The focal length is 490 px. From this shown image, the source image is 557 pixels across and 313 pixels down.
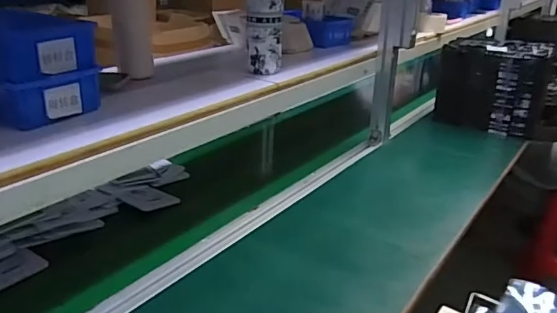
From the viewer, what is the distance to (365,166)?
1.116m

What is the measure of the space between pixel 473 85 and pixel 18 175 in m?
1.154

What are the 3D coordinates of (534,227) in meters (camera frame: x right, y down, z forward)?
(0.973, 0.269, 1.827)

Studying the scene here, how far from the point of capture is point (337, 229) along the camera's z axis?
831 mm

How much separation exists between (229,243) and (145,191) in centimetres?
23.9

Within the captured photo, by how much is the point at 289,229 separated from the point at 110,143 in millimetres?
335

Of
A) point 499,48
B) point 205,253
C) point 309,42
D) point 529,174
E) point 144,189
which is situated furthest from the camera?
point 529,174

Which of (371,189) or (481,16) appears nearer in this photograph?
(371,189)

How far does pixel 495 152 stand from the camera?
4.070 ft

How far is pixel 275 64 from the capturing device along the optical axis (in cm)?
90.5

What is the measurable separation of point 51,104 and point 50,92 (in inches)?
0.63

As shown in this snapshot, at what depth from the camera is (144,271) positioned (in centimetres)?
72.7

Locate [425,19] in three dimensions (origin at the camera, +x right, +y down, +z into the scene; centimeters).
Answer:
(44.9, -41.8, 146.8)

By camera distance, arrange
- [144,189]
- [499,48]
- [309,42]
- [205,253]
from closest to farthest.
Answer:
[205,253], [144,189], [309,42], [499,48]

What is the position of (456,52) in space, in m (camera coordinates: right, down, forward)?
(0.486, -0.283, 1.317)

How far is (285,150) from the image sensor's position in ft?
4.783

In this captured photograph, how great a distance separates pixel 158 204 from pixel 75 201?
0.137 m

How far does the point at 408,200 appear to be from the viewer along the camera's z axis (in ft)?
3.196

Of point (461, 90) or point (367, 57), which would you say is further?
point (461, 90)

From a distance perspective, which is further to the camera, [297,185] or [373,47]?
[373,47]

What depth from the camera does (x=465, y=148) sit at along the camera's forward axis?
1.271 metres

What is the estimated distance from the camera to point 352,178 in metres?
1.042

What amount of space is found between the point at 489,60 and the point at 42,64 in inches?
43.19
